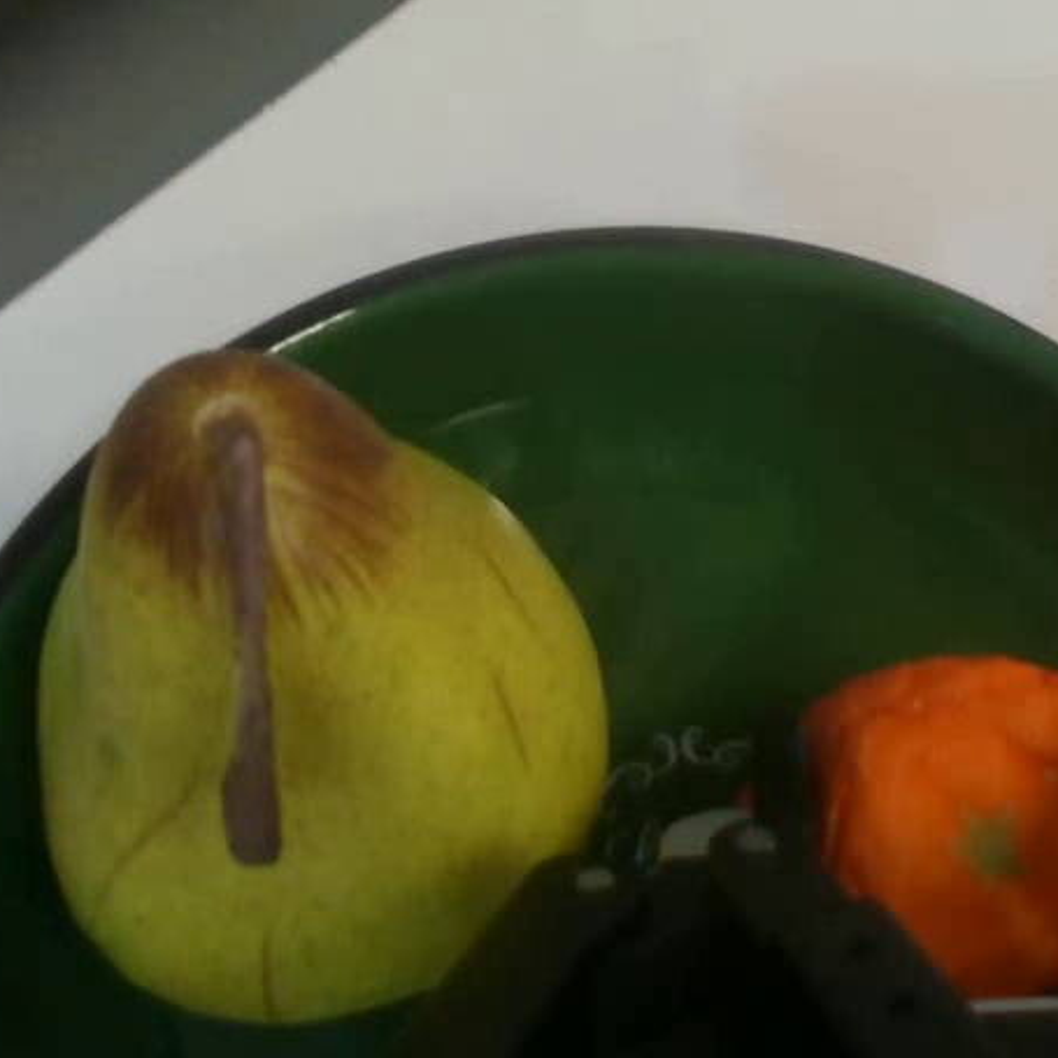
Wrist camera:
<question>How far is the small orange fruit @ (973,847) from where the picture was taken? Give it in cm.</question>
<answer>About 16.1cm</answer>
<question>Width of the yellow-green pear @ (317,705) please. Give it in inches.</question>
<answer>About 2.9in</answer>
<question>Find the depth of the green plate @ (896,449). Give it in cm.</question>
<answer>About 25.0cm</answer>
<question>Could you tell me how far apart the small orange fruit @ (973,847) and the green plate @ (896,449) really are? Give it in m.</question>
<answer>About 0.103m</answer>
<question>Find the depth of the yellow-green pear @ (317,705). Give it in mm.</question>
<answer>About 150mm</answer>
